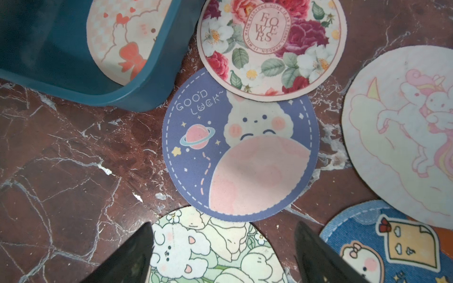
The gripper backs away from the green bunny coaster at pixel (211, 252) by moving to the right.
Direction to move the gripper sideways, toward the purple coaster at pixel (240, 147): right.
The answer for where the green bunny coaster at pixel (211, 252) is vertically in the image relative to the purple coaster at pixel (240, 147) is down.
